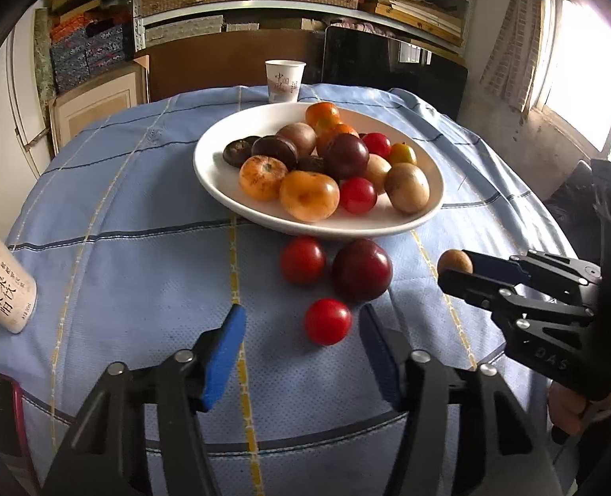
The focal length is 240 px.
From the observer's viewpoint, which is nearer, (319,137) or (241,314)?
(241,314)

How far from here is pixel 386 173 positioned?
20.6 centimetres

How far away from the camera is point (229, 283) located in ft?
0.528

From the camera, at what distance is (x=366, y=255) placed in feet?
0.469

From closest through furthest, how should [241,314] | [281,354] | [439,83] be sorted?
[241,314] < [281,354] < [439,83]

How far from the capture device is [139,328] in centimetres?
13.0

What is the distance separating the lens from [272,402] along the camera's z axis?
11.6 centimetres

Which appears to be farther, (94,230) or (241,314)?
(94,230)

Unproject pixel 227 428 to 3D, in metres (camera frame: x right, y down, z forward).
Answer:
(-0.042, 0.100, 0.102)

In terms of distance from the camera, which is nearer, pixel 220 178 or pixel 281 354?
pixel 281 354

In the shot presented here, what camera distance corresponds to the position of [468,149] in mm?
375

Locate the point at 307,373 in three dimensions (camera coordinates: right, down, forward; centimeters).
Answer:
(0.1, 7.3, 12.9)

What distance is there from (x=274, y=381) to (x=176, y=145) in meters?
0.305

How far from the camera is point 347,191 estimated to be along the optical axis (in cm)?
18.9

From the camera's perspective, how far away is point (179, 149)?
26.8 centimetres

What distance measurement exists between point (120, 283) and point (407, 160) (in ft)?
0.939

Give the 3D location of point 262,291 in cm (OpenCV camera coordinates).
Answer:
(-2.9, 2.9, 16.0)

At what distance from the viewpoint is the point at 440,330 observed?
0.152 m

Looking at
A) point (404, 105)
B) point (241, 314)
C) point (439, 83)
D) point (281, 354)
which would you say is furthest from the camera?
point (439, 83)

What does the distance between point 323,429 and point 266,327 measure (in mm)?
72

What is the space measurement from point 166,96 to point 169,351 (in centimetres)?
126.9

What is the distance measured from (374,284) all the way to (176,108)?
474 mm

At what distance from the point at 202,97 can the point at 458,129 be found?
56.9 centimetres
